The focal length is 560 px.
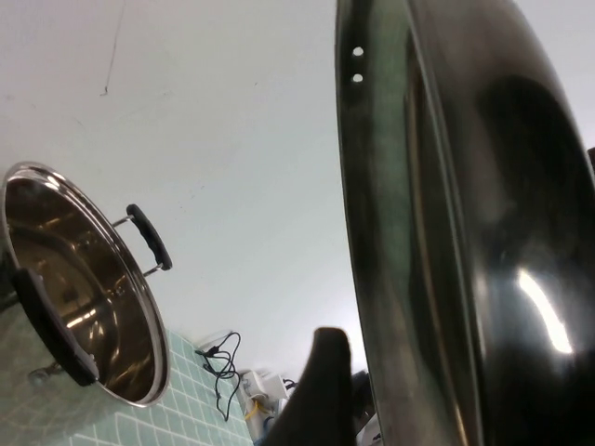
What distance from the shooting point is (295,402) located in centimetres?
8.4

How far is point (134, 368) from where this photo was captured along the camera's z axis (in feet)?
1.602

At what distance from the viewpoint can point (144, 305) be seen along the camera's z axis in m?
0.524

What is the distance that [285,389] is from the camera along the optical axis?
1.247 m

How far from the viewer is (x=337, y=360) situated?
0.314 feet

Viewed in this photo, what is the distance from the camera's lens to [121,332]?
516 millimetres

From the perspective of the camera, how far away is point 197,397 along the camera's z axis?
96.5 centimetres

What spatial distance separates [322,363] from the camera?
0.095 metres
